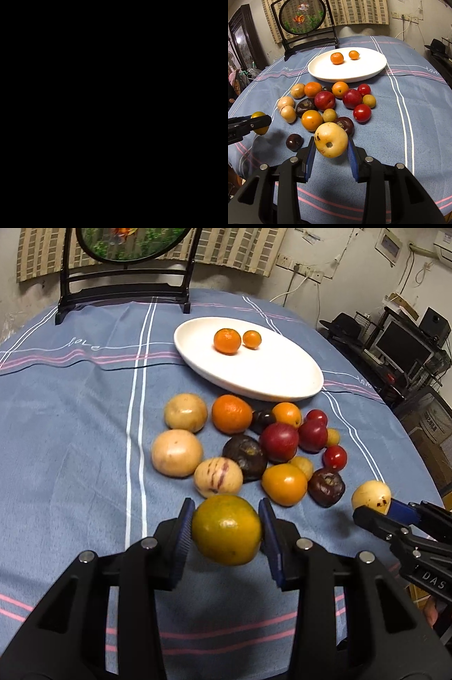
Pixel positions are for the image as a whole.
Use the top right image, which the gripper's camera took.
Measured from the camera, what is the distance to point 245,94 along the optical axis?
371mm

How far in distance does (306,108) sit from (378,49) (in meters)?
0.41

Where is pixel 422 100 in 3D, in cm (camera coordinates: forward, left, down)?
(18.9, -19.1, -2.7)

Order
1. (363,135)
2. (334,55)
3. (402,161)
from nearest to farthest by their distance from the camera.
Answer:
(402,161), (363,135), (334,55)

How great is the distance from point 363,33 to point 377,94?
1.12 metres

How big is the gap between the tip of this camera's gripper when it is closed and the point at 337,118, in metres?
0.07

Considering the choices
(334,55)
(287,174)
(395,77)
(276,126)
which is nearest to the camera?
(287,174)

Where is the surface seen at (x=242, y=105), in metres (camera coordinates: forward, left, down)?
(0.316, 0.423, -0.032)

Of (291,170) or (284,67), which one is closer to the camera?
(291,170)

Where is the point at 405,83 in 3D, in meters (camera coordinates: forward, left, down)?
(0.233, -0.174, -0.073)

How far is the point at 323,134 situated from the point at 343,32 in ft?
4.18

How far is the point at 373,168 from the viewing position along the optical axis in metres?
0.07

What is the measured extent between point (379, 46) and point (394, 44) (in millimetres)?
107

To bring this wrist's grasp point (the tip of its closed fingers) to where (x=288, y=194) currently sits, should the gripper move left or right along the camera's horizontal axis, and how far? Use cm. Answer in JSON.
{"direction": "left", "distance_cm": 1.9}

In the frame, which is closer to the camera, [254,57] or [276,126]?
[276,126]

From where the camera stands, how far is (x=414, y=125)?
0.16 m

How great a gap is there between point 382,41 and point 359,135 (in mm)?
572

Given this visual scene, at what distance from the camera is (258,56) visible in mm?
1105

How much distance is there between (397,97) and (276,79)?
0.43 metres

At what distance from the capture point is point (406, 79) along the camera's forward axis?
0.24 meters

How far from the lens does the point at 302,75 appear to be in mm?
348

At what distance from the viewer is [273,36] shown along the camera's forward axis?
3.114 ft

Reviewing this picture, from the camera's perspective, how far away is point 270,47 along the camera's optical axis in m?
1.16

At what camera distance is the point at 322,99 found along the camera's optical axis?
198mm

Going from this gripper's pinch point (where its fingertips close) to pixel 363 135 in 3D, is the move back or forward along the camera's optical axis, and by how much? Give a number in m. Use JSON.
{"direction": "forward", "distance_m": 0.042}

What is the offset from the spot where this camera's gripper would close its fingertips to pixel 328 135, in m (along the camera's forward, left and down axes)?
(-0.027, 0.002, -0.014)

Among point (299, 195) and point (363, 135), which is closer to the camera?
point (299, 195)
